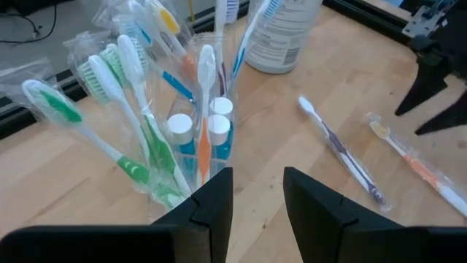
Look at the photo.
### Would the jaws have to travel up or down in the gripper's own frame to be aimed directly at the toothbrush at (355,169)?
down

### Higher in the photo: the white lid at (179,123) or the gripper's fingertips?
The white lid at (179,123)

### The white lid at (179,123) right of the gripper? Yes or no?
No

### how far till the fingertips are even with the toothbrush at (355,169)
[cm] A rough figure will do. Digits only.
18

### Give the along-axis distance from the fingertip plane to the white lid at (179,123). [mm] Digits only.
106

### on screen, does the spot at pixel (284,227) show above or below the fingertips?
Below

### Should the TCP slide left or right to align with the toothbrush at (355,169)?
right

